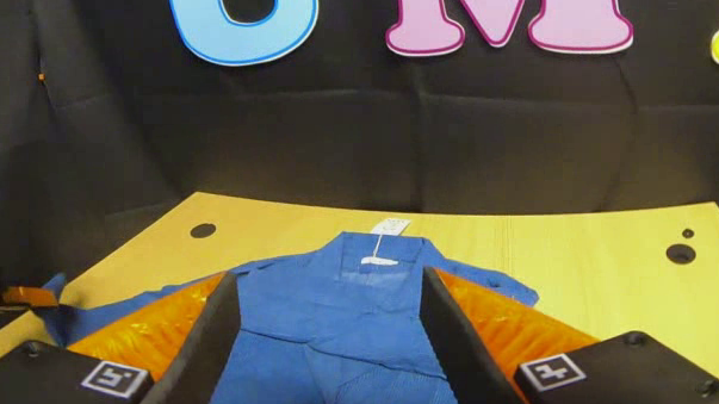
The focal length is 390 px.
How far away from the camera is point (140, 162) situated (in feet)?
2.813

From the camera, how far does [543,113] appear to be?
0.535 m

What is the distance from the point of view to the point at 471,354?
0.338ft

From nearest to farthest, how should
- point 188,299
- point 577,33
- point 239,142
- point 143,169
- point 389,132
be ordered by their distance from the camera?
point 188,299
point 577,33
point 389,132
point 239,142
point 143,169

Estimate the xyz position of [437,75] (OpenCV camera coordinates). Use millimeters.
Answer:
(123, -214, 548)

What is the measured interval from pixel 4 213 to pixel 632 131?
1476 mm

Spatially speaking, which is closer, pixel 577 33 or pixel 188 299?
pixel 188 299

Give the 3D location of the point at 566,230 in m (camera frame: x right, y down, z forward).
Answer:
(0.369, 0.076, 0.616)

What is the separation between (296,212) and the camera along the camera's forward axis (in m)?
0.792

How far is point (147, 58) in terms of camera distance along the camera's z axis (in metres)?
0.667

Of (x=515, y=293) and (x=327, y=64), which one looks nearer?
(x=515, y=293)

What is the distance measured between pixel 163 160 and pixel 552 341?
932 mm

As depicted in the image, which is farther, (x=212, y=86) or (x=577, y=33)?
(x=212, y=86)

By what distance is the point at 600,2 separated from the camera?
0.385 metres

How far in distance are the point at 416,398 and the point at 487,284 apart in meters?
0.217

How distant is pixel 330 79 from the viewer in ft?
1.986

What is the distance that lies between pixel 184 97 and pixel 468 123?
56.6cm

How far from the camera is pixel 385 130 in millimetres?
642

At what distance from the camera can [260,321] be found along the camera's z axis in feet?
1.589

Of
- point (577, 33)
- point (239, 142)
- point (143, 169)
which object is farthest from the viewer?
point (143, 169)

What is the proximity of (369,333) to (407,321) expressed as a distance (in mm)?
52

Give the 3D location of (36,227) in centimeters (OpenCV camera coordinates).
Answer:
(-93.7, 15.1, 84.1)

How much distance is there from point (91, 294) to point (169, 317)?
2.018 ft
